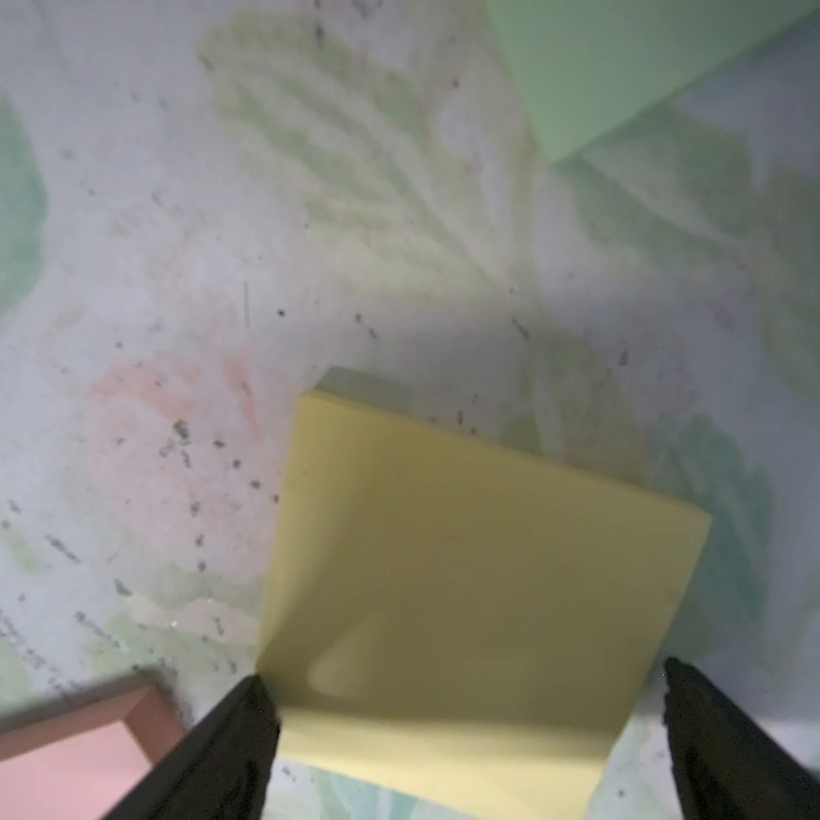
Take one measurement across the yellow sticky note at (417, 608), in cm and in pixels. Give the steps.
True span ≈ 7.6 cm
Opposite edges: (271, 564), (646, 679)
Span in pixels = √((646 - 271)² + (679 - 564)²) = 392 px
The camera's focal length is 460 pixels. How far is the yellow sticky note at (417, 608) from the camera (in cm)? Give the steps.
Depth = focal length · true span / span in pixels = 460 · 7.6 / 392 = 8.9 cm
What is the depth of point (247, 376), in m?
0.084
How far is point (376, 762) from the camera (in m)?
0.097
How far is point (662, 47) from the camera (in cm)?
7.0
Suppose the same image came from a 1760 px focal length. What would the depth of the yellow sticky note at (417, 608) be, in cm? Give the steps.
Depth = focal length · true span / span in pixels = 1760 · 7.6 / 392 = 34.1 cm
